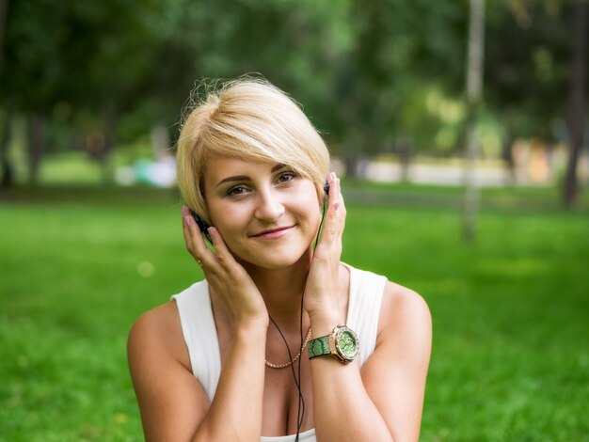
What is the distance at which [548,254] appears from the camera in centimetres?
1344

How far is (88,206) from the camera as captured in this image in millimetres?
22094

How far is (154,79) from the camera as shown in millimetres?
27500

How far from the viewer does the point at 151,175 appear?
3888 centimetres

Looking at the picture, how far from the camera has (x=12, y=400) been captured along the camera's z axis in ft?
18.0

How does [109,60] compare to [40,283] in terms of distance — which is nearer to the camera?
[40,283]

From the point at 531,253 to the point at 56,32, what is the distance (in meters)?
9.97

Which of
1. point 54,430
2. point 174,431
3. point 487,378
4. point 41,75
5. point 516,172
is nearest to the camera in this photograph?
point 174,431

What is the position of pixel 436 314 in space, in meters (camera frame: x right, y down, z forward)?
(1.42, 0.94, 8.69)

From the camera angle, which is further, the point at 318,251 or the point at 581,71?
the point at 581,71

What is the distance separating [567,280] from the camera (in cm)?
1096

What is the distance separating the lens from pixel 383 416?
2490mm

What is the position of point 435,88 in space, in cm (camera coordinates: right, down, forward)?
(628, -590, 3862)

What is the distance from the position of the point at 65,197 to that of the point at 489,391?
21.2m

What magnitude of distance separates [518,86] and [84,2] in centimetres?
1510

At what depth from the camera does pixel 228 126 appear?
96.9 inches

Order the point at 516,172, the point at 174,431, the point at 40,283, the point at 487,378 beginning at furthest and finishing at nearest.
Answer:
the point at 516,172, the point at 40,283, the point at 487,378, the point at 174,431

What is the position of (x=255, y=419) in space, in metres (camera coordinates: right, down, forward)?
(-0.11, 0.56, 2.45)

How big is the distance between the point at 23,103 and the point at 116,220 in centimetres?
947

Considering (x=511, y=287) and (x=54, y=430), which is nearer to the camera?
(x=54, y=430)

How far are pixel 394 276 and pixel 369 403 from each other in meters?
8.53

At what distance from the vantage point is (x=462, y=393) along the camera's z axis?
576 centimetres

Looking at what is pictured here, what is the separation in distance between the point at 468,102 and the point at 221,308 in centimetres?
1202
